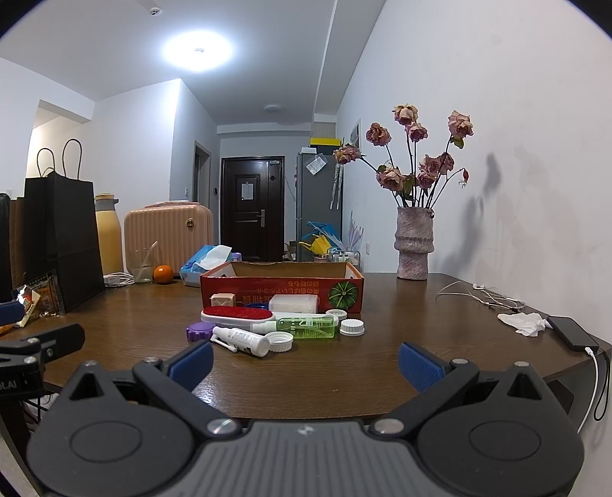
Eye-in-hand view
<question>How far off is the white spray bottle @ x=241, y=340 from whoever took this picture? I need it in centimetres. Digits only.</question>
<answer>36.3</answer>
<question>I want to know how far the purple lid @ x=198, y=330 is from the white spray bottle @ x=241, y=340. I need it in centimetres. Digits only.</question>
<answer>8.3</answer>
<question>which one is more distant the spot at x=493, y=88 or the green spray bottle @ x=306, y=327</question>
<answer>spot at x=493, y=88</answer>
<question>the red-and-white lint brush @ x=236, y=314 further from lens than the spot at x=386, y=51
Reply YES or NO.</question>
<answer>NO.</answer>
